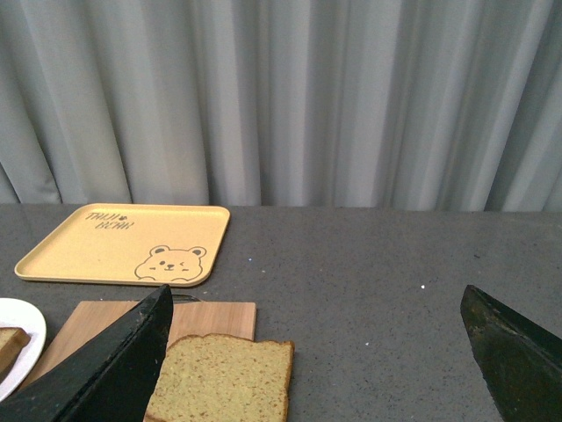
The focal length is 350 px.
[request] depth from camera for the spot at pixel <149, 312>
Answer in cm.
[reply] 8.4 cm
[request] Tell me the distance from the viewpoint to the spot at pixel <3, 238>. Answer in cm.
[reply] 63.1 cm
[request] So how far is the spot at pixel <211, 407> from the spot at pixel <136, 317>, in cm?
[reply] 30.4 cm
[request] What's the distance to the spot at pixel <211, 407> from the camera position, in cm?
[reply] 33.7 cm
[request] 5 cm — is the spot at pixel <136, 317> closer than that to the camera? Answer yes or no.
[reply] no
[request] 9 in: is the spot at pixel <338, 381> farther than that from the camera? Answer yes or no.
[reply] yes
